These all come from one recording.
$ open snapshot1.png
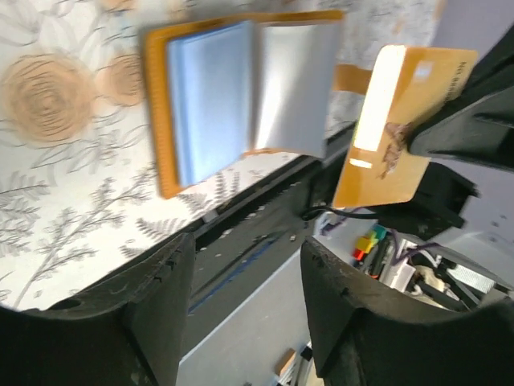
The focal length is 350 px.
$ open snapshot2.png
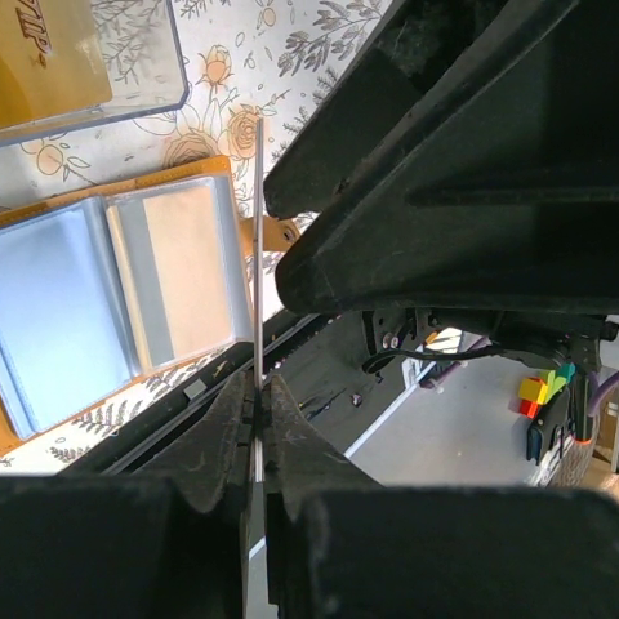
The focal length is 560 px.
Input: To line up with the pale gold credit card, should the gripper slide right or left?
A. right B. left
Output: B
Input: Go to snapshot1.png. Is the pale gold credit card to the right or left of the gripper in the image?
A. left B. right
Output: B
